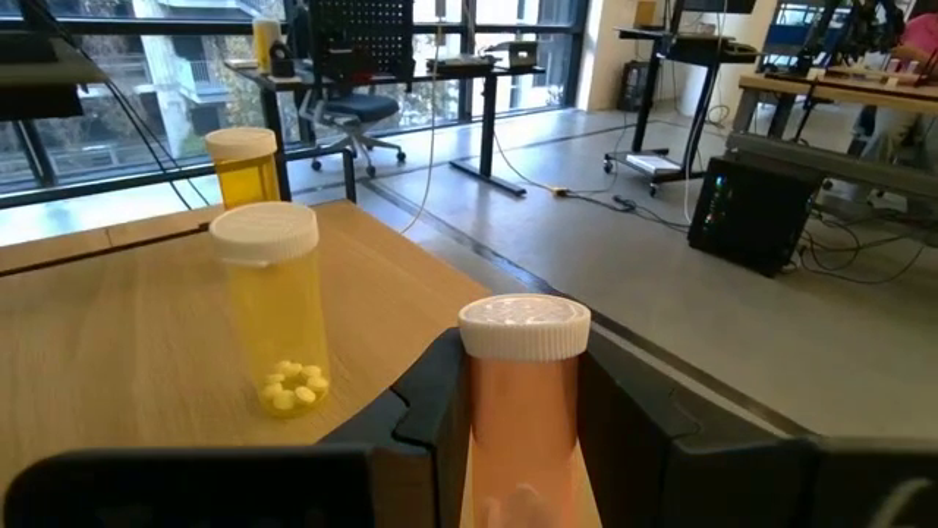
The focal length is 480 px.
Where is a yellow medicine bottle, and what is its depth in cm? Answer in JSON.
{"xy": [266, 233], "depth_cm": 11.9}
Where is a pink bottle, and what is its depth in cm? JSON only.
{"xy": [525, 330], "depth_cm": 8.4}
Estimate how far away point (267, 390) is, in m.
0.14
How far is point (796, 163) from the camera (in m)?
2.25
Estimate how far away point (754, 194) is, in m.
2.25
